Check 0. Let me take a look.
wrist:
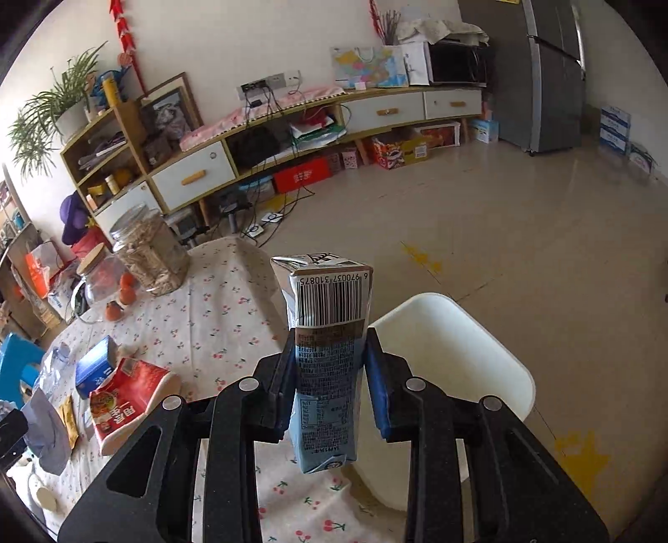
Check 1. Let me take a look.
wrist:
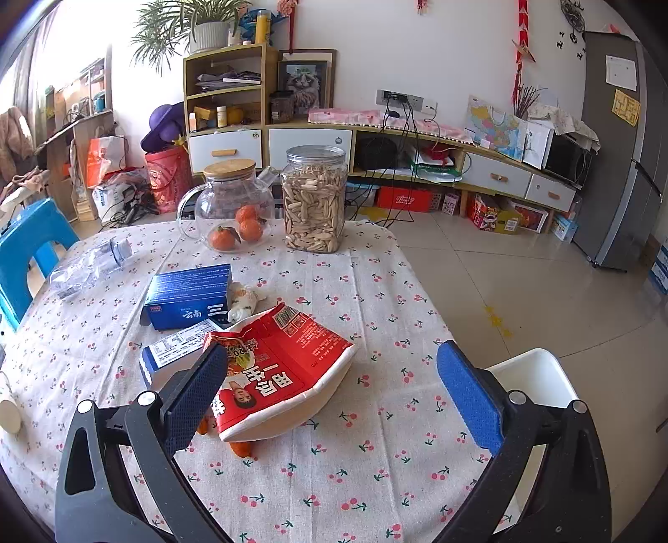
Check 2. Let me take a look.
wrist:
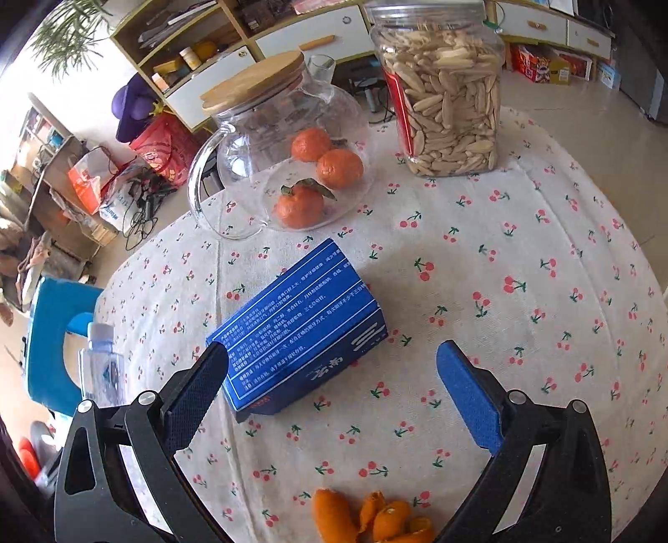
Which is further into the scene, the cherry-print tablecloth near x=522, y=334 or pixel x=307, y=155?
pixel x=307, y=155
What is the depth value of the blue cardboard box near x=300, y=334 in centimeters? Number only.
13.8
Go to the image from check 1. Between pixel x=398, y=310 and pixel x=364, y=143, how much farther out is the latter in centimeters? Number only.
74.5
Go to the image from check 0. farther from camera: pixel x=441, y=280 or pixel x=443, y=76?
pixel x=443, y=76
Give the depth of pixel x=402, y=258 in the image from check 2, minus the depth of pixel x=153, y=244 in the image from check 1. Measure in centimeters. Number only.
-19.9
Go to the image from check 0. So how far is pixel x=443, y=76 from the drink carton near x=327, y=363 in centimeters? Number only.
149.8
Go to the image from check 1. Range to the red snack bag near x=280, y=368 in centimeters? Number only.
20.0
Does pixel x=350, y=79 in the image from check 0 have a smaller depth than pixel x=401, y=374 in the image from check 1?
No
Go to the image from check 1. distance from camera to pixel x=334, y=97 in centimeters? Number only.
111.1
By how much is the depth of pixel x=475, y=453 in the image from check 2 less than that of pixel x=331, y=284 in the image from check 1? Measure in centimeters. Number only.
22.8
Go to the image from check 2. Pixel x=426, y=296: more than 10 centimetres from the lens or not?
Yes
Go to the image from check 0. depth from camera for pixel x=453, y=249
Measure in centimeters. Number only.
74.5
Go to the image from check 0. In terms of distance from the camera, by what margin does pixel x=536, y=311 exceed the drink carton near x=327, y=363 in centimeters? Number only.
42.4
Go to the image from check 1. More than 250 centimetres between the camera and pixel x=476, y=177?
No
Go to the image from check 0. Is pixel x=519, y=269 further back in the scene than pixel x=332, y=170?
No
